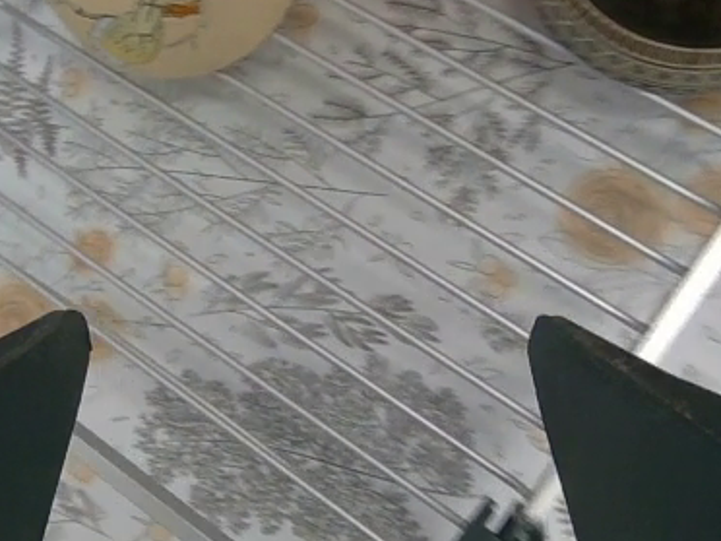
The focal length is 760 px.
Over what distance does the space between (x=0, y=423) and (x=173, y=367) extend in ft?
0.80

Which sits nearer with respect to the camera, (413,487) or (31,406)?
(31,406)

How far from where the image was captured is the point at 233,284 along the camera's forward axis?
13.47 inches

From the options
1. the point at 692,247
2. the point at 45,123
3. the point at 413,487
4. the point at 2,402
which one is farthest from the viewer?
the point at 45,123

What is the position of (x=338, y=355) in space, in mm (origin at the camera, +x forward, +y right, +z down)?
(334, -10, 37)

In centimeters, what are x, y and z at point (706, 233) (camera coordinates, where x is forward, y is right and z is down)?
(30.4, 13.5, -1.5)

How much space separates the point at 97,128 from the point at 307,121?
0.337 feet

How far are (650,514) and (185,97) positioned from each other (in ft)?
0.96

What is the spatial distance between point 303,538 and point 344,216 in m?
0.14

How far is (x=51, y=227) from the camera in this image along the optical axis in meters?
0.36

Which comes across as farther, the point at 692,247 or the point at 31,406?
the point at 692,247

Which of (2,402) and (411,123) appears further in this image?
(411,123)

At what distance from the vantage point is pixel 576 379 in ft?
0.42

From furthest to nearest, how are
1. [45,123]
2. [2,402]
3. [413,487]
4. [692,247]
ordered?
[45,123] → [413,487] → [692,247] → [2,402]

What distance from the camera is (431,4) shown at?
0.32m

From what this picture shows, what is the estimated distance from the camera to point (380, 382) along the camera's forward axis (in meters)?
0.33

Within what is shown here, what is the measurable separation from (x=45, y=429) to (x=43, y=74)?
279 mm

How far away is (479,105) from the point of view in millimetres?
318

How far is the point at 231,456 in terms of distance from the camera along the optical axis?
346mm

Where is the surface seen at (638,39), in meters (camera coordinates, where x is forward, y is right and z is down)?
(0.232, 0.084, -0.070)

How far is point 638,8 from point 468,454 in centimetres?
18.7

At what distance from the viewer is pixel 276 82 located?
0.34 metres

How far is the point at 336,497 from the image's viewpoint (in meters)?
0.34
